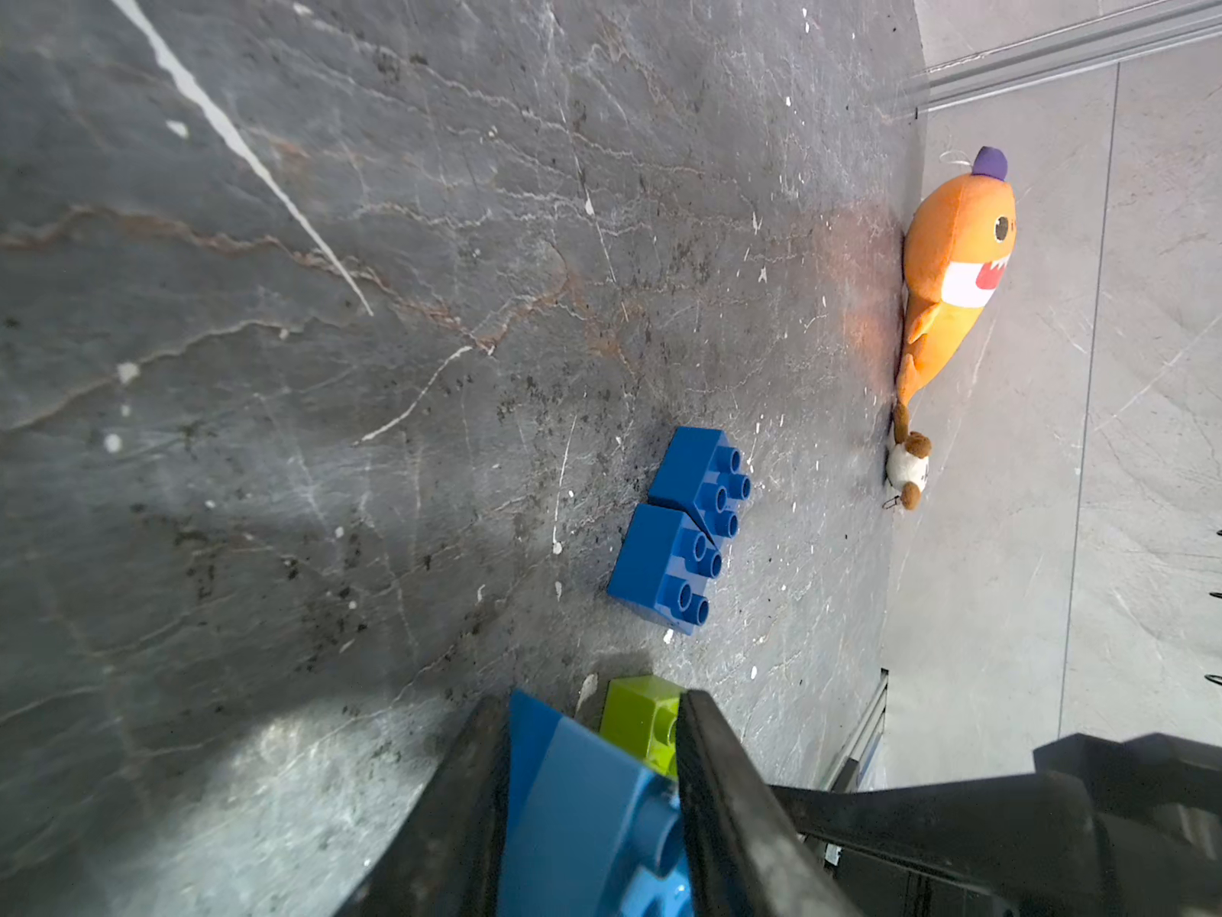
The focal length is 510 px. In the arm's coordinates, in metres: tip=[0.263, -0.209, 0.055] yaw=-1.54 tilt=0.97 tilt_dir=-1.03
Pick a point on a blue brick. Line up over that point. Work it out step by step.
Blue brick: at (667, 562)
Spot straight below the gripper: (449, 660)
Gap right in the image ≈ 0.067 m
Gap up in the image ≈ 0.010 m
Image right, in the arm's axes = (cos(yaw), sin(yaw)) = (cos(-1.54), sin(-1.54)) = (0.031, -1.000)
Image up, in the arm's axes = (-sin(yaw), cos(yaw)) = (1.000, 0.031)
Move = gap right * image right + gap up * image up = 0.067 * (0.031, -1.000) + 0.010 * (1.000, 0.031) = (0.012, -0.067) m
New position = tip + move = (0.263, -0.209) + (0.012, -0.067) = (0.275, -0.276) m
Distance to move = sqrt(0.012^2 + (-0.067)^2) = 0.068 m
Lined up to begin with (within 0.02 m)? 0.068 >= 0.02, so no
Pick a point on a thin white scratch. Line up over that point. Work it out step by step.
Thin white scratch: at (189, 87)
Spot straight below the gripper: (449, 660)
Gap right in the image ≈ -0.047 m
Gap up in the image ≈ 0.100 m
Image right, in the arm's axes = (cos(yaw), sin(yaw)) = (cos(-1.54), sin(-1.54)) = (0.031, -1.000)
Image up, in the arm's axes = (-sin(yaw), cos(yaw)) = (1.000, 0.031)
Move = gap right * image right + gap up * image up = -0.047 * (0.031, -1.000) + 0.100 * (1.000, 0.031) = (0.099, 0.050) m
New position = tip + move = (0.263, -0.209) + (0.099, 0.050) = (0.362, -0.159) m
Distance to move = sqrt(0.099^2 + 0.050^2) = 0.111 m
Lined up to begin with (within 0.02 m)? 0.111 >= 0.02, so no
